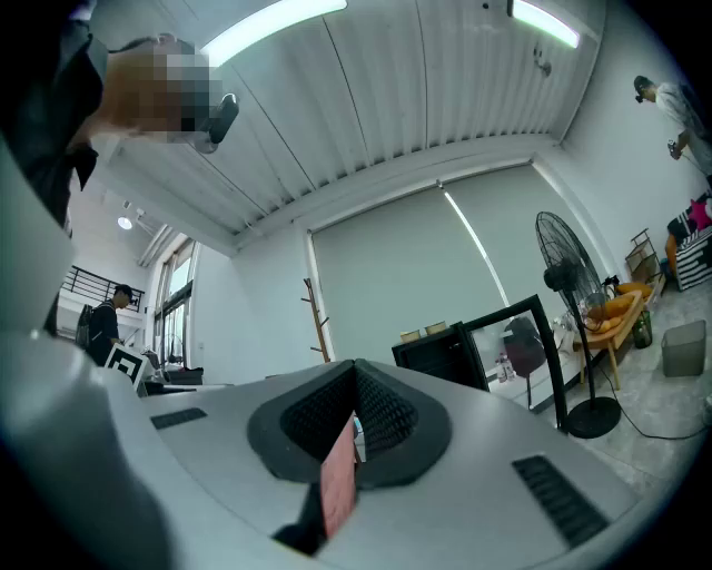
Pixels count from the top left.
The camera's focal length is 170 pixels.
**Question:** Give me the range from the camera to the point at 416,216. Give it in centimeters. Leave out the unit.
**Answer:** 172

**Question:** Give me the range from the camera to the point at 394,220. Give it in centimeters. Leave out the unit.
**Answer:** 177

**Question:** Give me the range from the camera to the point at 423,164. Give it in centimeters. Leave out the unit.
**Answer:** 162

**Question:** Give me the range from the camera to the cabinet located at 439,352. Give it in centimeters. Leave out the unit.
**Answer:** 79

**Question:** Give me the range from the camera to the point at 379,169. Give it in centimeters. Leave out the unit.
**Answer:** 170

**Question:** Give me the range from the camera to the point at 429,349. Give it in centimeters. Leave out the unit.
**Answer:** 80

